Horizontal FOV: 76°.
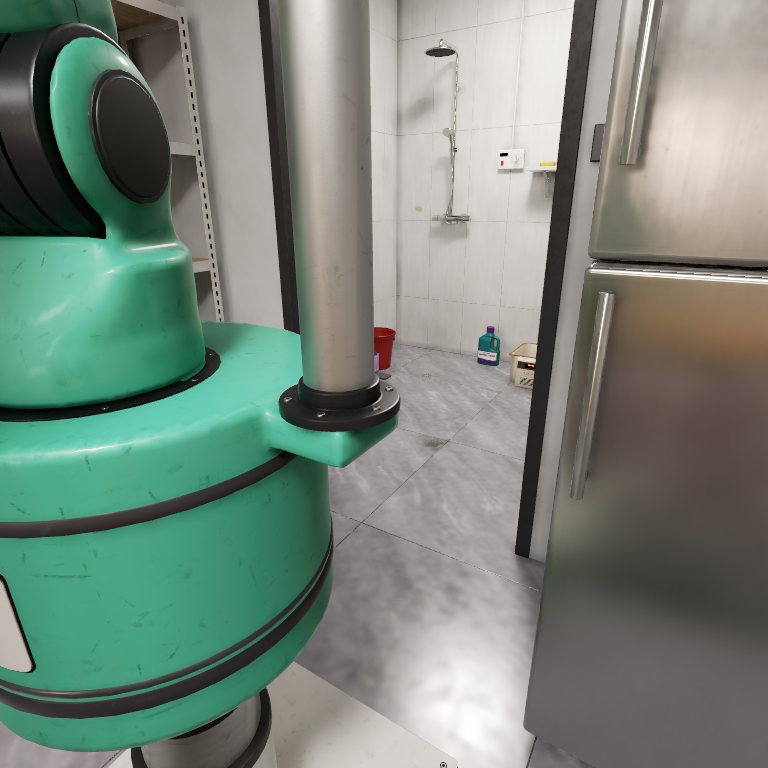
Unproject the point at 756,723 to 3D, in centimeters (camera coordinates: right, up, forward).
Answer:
(62.6, -57.1, 82.1)

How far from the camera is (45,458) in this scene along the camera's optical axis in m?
0.288

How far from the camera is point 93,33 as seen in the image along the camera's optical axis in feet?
1.061

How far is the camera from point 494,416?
9.227ft

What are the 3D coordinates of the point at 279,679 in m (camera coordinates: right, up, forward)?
(-0.198, -0.561, 0.928)

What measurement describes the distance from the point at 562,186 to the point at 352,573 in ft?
4.387

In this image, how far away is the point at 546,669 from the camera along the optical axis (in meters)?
1.020

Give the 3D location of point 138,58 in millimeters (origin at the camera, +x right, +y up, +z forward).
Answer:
(-985, 1306, 1960)

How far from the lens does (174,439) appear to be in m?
0.312

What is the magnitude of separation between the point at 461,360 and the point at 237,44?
2.574 metres

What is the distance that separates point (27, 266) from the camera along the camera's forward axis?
339mm

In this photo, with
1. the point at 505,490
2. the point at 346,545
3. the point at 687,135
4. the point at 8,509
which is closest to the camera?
the point at 8,509

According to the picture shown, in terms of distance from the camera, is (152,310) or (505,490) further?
(505,490)

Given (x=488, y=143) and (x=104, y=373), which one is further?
(x=488, y=143)

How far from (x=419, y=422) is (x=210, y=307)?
1.254 meters

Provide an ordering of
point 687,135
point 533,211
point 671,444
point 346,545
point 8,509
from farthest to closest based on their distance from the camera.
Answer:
point 533,211, point 346,545, point 671,444, point 687,135, point 8,509

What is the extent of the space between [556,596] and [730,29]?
918mm

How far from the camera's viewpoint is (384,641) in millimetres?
1384

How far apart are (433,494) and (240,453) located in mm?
1804

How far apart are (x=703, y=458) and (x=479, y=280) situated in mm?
3078

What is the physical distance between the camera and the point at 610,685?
94.9 centimetres

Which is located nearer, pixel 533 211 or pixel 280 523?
pixel 280 523

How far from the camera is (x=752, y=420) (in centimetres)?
69.2
